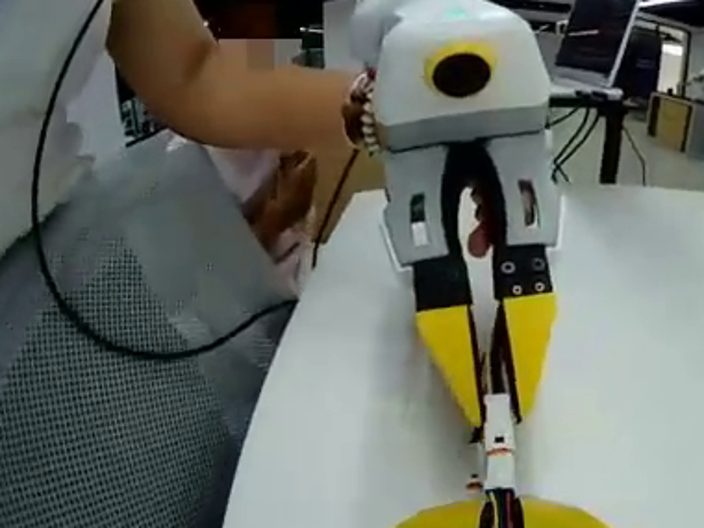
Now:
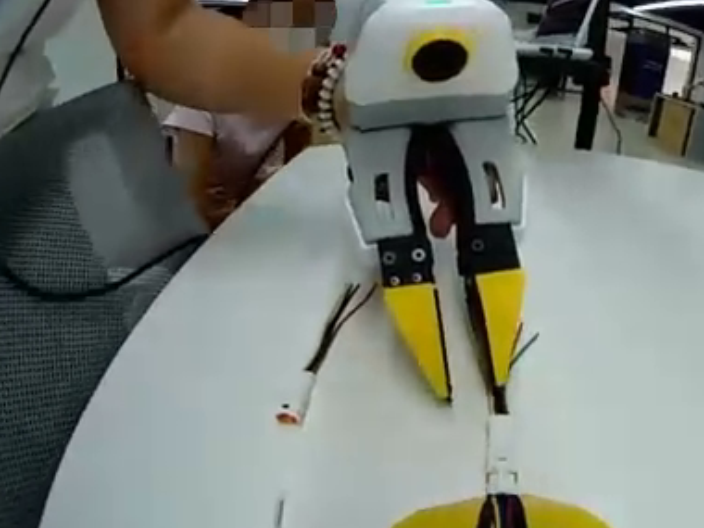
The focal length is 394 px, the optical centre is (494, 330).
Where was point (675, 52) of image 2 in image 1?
[666, 48]
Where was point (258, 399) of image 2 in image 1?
[431, 464]
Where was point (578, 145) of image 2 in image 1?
[604, 178]
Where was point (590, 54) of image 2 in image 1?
[620, 94]
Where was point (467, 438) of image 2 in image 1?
[609, 472]
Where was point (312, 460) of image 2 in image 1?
hidden
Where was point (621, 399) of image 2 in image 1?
[702, 429]
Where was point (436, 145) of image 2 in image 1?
moved
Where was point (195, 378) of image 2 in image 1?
[355, 451]
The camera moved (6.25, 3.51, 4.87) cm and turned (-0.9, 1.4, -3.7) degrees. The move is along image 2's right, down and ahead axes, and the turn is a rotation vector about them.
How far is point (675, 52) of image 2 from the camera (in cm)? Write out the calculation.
Same point in image 1: (666, 48)
Lens distortion: too large to triangulate
Depth ≈ 468.6 cm
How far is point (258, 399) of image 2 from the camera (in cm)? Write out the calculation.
Same point in image 1: (431, 464)
Lens distortion: too large to triangulate
Depth ≈ 15.2 cm
